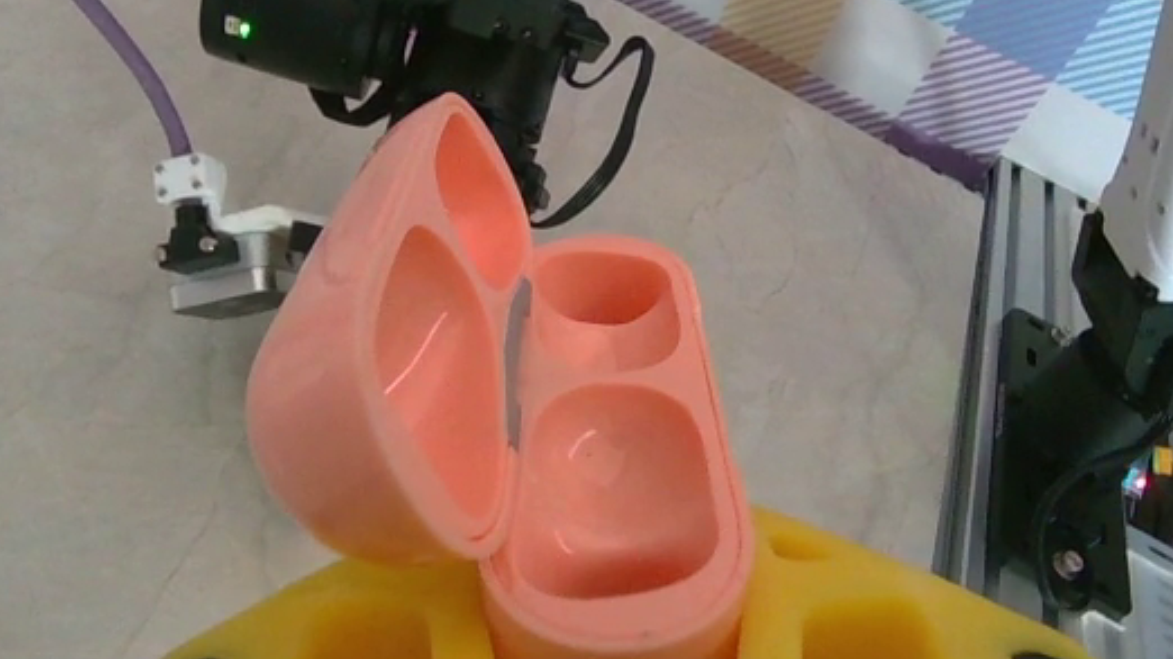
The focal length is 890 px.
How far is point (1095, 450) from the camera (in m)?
0.45
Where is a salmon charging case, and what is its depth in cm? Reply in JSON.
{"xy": [607, 534], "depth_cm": 7.1}
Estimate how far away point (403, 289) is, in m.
0.07
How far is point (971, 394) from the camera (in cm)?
50.4
